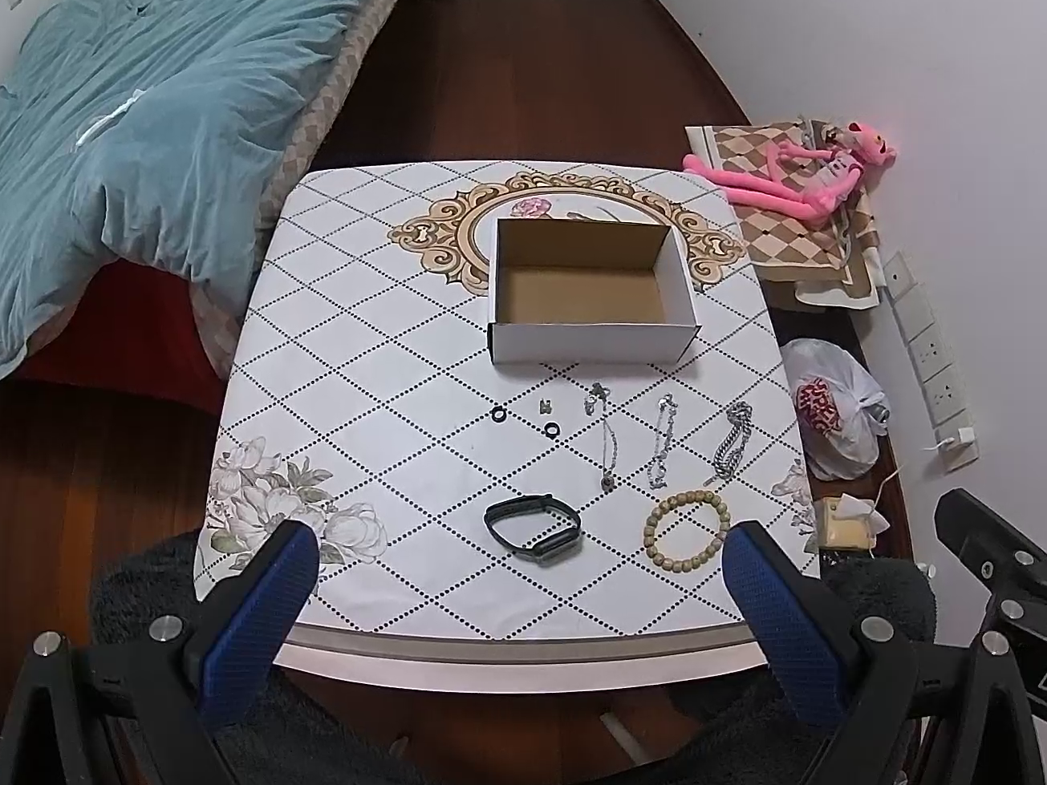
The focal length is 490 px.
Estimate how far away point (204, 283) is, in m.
0.450
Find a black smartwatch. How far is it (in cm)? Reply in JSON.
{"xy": [551, 546], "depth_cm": 38.4}
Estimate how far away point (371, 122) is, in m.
1.316
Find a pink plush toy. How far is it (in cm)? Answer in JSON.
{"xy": [858, 148], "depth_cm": 74.3}
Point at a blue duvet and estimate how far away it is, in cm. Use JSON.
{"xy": [230, 22], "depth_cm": 59.3}
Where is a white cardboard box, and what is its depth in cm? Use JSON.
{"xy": [578, 289], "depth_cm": 49.9}
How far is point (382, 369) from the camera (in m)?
0.454
